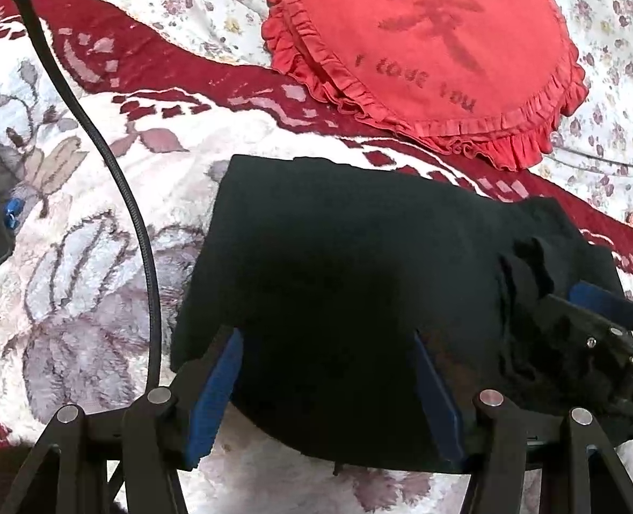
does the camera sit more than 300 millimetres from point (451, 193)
No.

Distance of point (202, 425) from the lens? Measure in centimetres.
7.2 centimetres.

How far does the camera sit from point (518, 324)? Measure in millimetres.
174 millimetres.

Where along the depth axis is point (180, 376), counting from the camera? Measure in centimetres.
8.3 centimetres.

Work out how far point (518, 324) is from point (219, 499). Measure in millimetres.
195 millimetres.

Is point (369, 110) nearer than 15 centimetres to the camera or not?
No.

